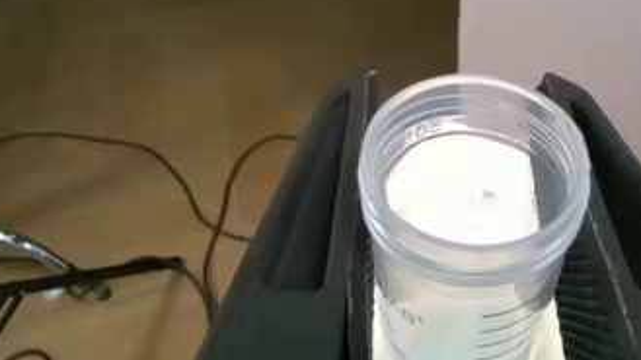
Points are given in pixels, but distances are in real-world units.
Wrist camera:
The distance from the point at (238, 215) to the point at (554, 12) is 0.73 meters.
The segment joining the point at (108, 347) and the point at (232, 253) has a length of 0.26 meters.
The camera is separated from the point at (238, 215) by 1.31 meters.
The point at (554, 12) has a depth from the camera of 0.93 meters.
